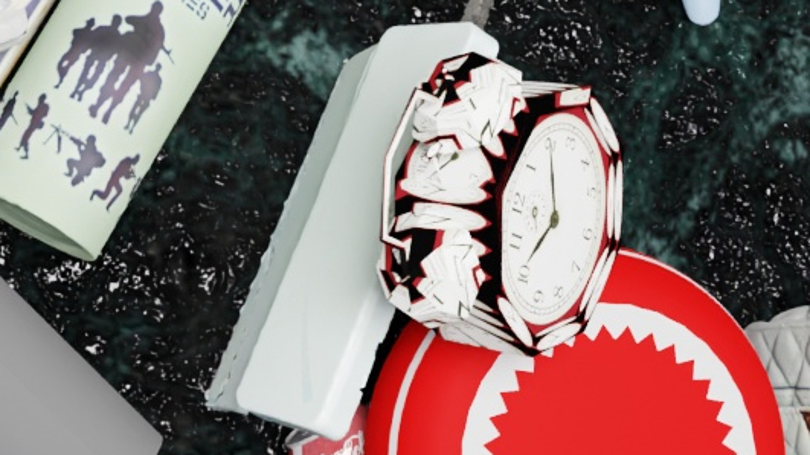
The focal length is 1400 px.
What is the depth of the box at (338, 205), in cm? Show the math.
Endpoints: (440, 23), (275, 423)
Actual size ≈ 20.4 cm
Size in the image = √((440 - 275)² + (423 - 23)²) = 433 px
Distance = focal length × actual size / size in the image = 1400 × 20.4 / 433 = 66.0 cm
